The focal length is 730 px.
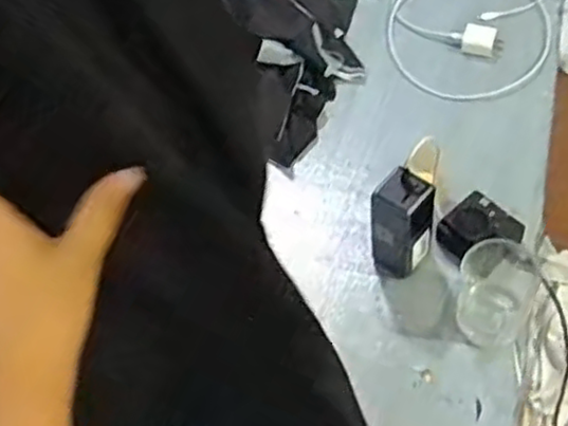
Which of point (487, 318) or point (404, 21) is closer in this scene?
point (487, 318)

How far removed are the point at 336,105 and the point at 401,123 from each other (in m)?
0.092

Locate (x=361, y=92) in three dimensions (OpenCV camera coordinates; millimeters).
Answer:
(110, -169, 1012)

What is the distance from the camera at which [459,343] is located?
783mm

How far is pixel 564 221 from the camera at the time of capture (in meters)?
2.333

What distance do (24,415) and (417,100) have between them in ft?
2.617

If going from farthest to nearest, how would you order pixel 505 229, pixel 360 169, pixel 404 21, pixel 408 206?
pixel 404 21
pixel 360 169
pixel 505 229
pixel 408 206

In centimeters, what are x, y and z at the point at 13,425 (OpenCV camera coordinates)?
(-10.2, 8.1, 30.0)

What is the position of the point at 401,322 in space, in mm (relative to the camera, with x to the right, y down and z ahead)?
(132, 121, 816)

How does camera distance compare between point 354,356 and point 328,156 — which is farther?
point 328,156

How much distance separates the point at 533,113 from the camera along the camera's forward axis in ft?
3.277

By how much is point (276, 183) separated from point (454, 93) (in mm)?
283

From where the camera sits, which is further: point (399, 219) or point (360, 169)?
point (360, 169)

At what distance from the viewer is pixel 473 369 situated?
0.765 meters

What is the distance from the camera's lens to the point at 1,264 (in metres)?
0.315

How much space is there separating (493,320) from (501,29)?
49.3 cm

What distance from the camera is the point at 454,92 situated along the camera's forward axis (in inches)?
39.15

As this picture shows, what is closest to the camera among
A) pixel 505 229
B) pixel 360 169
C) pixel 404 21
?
pixel 505 229

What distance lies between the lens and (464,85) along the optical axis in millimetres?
998

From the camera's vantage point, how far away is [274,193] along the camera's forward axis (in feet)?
3.032

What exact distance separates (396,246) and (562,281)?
0.941 metres

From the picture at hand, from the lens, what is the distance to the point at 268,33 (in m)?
1.005

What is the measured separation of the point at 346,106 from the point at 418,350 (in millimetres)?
367
